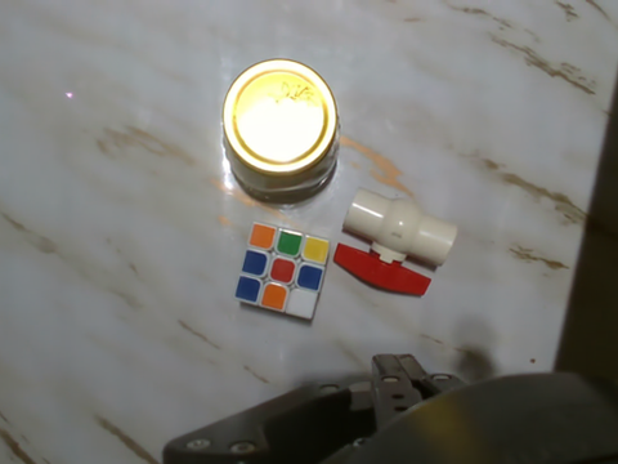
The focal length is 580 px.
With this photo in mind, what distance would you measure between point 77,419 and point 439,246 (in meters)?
0.295

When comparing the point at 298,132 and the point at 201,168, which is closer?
the point at 298,132

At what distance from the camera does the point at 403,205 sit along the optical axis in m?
0.417

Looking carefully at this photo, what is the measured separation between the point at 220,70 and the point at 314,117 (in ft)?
0.411

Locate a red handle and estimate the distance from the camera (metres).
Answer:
[383,271], 0.427 metres

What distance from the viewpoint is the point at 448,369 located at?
44.1 cm

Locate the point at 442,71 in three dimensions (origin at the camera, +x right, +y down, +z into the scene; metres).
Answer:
(0.102, -0.123, 0.450)

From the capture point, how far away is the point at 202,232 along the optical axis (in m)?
0.441

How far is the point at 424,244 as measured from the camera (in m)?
0.410

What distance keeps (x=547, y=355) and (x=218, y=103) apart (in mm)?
313

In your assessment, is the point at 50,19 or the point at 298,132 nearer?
the point at 298,132

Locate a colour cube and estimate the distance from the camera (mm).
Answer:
[281,270], 386 mm

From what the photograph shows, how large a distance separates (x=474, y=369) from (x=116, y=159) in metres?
0.314

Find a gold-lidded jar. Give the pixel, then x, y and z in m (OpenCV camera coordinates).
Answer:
(280, 116), at (-0.018, -0.071, 0.358)

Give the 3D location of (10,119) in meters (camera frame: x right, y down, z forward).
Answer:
(-0.227, -0.086, 0.441)

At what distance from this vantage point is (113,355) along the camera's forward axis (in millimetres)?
435

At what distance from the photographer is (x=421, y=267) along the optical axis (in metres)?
0.443

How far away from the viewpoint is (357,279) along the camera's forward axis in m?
0.442

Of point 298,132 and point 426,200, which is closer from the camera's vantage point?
point 298,132

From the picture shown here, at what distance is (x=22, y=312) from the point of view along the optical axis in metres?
0.435
